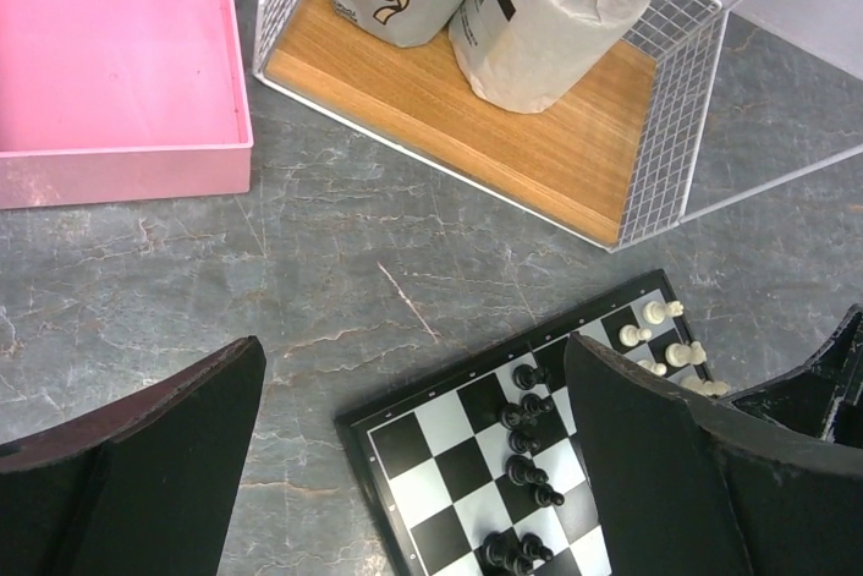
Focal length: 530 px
Operator: Does the pink box at (x=71, y=102) have to move left or right to be centred horizontally in the picture?
Robot: Right
Operator: Answer left or right: which side of the hand is the black pawn at (x=525, y=444) on in the photo?
Robot: Right
Operator: is the board at (x=424, y=438) down or up from the pink box at (x=71, y=102) in the frame
Robot: Down
Operator: Which way does the pink box at (x=71, y=102) have to go in the picture to reach the black pawn at (x=525, y=444)? Up or down?
Robot: Down
Operator: To reach the board at (x=424, y=438), does the pink box at (x=71, y=102) need to go left or right, judging by the image?
Robot: Right
